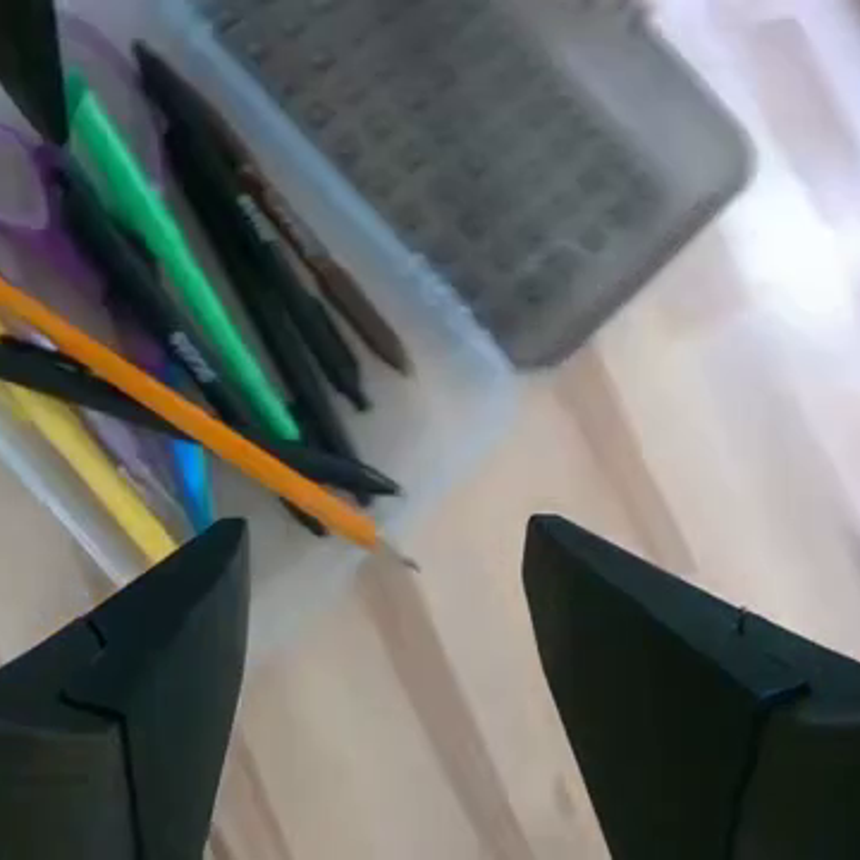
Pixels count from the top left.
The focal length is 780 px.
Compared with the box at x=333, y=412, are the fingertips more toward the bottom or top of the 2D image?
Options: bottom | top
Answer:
bottom
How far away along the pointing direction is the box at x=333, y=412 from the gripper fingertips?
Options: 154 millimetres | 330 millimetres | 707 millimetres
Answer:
154 millimetres
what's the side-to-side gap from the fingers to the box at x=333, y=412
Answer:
Left 11 millimetres.
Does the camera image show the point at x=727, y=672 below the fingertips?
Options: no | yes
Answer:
yes
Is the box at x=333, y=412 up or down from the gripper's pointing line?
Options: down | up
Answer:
down
